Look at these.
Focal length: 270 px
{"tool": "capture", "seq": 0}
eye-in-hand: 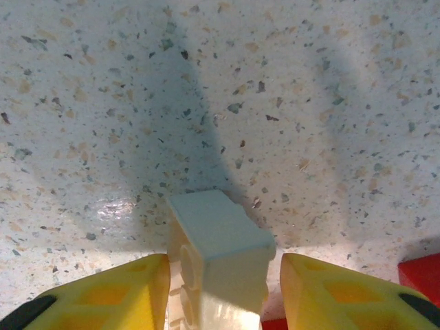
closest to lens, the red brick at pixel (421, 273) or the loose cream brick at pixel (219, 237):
the loose cream brick
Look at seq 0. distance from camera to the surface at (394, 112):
3.3 inches
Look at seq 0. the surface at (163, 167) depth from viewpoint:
3.5 inches
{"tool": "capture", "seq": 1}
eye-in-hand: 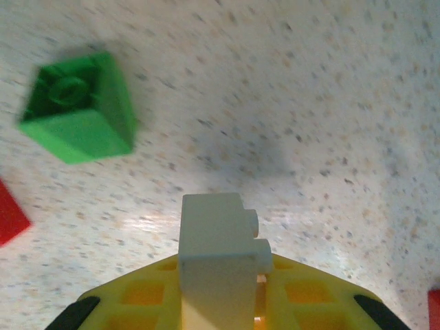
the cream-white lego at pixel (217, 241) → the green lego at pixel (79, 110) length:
2.6 inches
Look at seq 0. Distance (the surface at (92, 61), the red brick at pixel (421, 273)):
5.3 inches
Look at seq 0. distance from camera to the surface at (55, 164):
3.5 inches
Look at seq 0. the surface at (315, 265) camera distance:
3.1 inches
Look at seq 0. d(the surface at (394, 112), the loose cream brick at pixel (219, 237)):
2.6 inches
